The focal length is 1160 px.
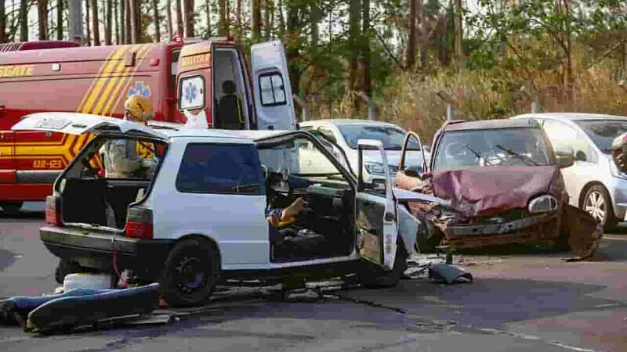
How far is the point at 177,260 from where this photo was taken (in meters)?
9.92

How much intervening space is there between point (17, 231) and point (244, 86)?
13.9 feet

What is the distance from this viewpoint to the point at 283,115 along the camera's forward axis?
17328 millimetres

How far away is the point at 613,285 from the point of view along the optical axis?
36.9 ft

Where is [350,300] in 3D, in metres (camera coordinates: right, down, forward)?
(0.34, 1.14, 10.57)

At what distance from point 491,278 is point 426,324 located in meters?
2.77

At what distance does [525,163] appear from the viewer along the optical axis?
14.3m

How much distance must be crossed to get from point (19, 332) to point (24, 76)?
1163 centimetres

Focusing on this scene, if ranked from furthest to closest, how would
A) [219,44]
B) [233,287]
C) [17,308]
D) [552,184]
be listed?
[219,44] > [552,184] > [233,287] > [17,308]

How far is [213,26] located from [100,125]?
28.7 meters

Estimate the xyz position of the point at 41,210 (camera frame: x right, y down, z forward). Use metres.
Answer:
(-5.22, 0.65, 22.16)

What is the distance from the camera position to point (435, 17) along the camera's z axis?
178 feet

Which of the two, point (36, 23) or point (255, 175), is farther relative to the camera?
point (36, 23)

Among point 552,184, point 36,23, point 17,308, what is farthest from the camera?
point 36,23

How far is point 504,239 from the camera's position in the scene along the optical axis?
43.6 feet

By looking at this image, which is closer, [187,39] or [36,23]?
[187,39]

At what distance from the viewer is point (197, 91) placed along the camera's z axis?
678 inches

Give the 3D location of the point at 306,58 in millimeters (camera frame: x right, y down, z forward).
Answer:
(-251, -3974, 38938)

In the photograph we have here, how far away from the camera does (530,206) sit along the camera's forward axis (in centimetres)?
1327

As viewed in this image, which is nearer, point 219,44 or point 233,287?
point 233,287

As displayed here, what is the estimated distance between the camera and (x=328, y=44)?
38.8m

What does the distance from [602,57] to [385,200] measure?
20.1 m

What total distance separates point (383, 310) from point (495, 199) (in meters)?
3.74
